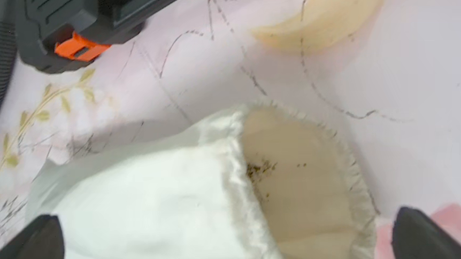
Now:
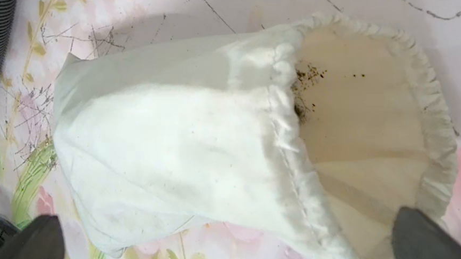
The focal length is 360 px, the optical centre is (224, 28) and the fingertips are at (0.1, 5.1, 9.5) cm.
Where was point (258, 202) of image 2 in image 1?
[217, 231]
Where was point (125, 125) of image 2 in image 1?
[109, 198]
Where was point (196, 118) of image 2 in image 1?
[173, 175]
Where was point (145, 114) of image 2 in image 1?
[129, 182]
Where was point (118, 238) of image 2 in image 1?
out of view
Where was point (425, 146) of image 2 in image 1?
[352, 220]
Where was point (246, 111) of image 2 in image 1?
[211, 157]
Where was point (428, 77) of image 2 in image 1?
[350, 162]
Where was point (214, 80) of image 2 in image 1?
[188, 142]
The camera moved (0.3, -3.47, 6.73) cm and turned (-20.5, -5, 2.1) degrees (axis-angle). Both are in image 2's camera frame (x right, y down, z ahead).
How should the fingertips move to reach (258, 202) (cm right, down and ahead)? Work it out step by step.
Same point in image 1: (217, 231)
Lens distortion: small
Corrected for the turn = (217, 231) rotated by (20.5, 5, -2.1) degrees = (252, 84)
Disparity in y = 84 - 202 = -118 px
Pixels from centre = 84 - 28 = 56 px
Depth = (focal length * move down - pixels from centre * move ahead) / disparity = (360 * (-3.47) - 56 * 6.73) / (-118) = (-1249.2 - 376.88) / (-118) = -1626.08 / (-118) = 13.8 cm
Right of the camera ≈ 1.3 cm
Down from the camera ≈ 6.3 cm
Offset = (right, down, depth) - fingertips = (1.3, 6.3, 13.8) - (0.1, 5.1, 9.5) = (1.2, 1.2, 4.3) cm
Between the fingers? no
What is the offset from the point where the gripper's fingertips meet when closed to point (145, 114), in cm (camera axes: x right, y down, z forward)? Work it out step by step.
Same point in image 1: (129, 182)
Lens distortion: small, but non-square pixels can throw off triangulation
Depth ≈ 18.2 cm
Right of the camera ≈ -4.0 cm
Down from the camera ≈ 4.1 cm
Offset = (right, down, depth) - fingertips = (-4.0, 4.1, 18.2) - (0.1, 5.1, 9.5) = (-4.1, -1.0, 8.7) cm
Between the fingers? no
